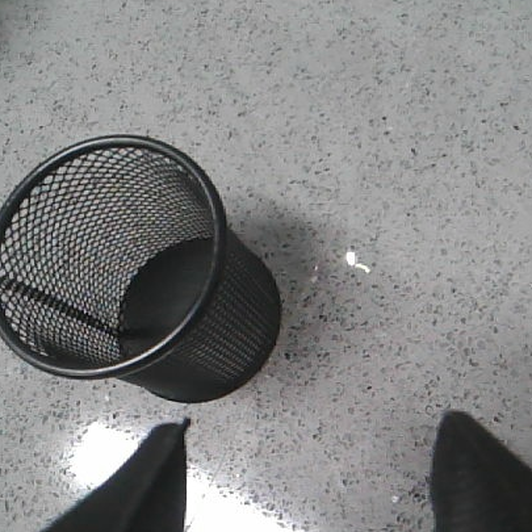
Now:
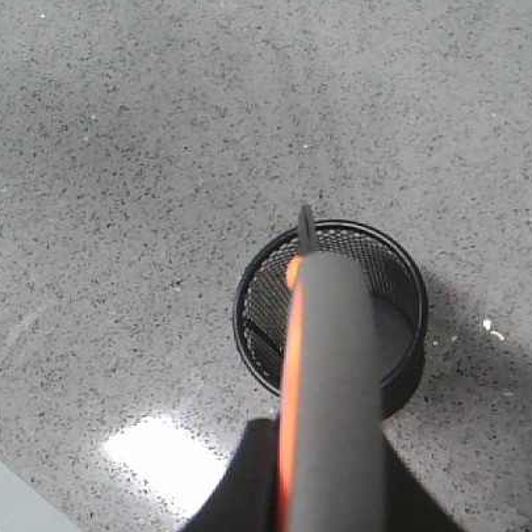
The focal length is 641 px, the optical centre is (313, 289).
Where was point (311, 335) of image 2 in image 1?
moved
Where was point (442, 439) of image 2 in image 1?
[308, 400]
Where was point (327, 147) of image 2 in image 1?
[152, 80]
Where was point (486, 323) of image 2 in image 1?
[349, 256]
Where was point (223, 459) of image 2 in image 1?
[52, 466]
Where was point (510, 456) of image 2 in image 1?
[389, 408]
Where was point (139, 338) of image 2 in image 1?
out of view
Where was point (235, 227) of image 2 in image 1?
hidden
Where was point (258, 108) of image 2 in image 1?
[67, 47]
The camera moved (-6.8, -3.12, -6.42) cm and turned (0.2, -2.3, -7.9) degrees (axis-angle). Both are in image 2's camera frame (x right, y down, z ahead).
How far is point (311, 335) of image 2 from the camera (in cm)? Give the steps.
In image 1: it moved, so can't triangulate
Depth by eye ≈ 8.2 cm
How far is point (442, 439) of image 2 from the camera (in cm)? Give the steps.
In image 1: (308, 400)
Lens distortion: small
Corrected for the turn = (308, 400) rotated by (-0.2, 2.3, 7.9) degrees = (318, 402)
Shift in x = 318 − 442 = -124 px
Pixels from centre = 318 − 313 = 5 px
Depth = (focal length × move right − pixels from centre × move ahead) / shift = (641 × (-6.8) − 5 × (-6.42)) / (-124) = (-4358.8 − (-32.1)) / (-124) = -4326.7 / (-124) = 34.9 cm
